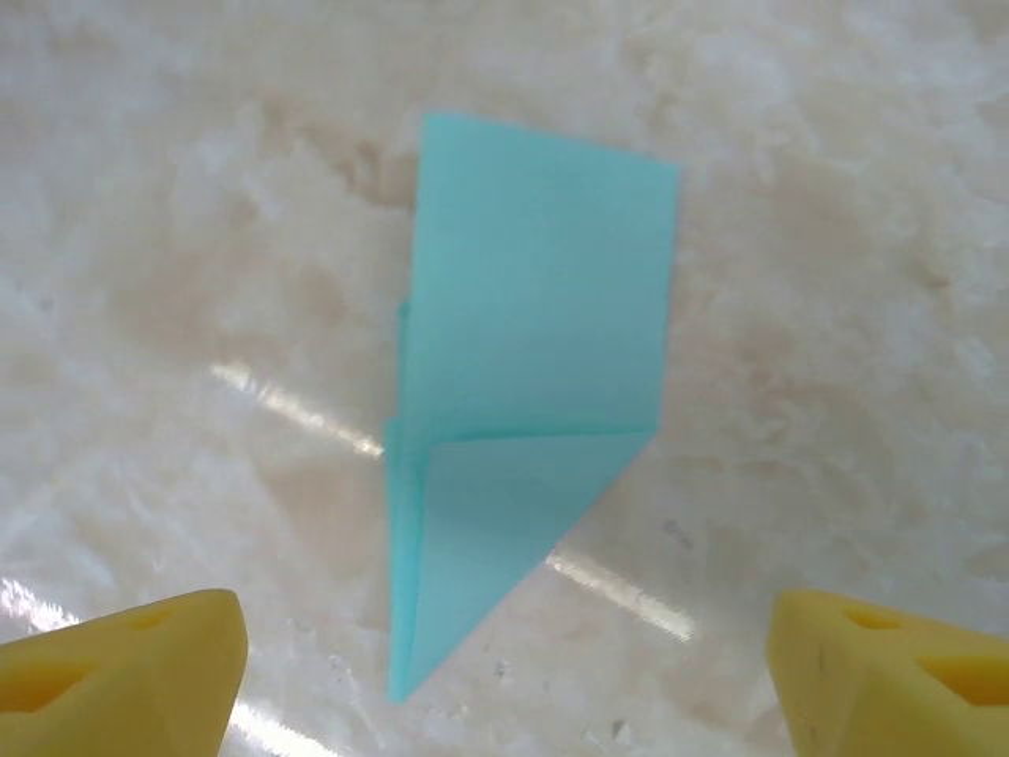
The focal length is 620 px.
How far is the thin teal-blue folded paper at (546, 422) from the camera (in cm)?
22.5
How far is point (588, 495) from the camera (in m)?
0.222
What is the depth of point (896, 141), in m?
0.264
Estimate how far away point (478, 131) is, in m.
0.232
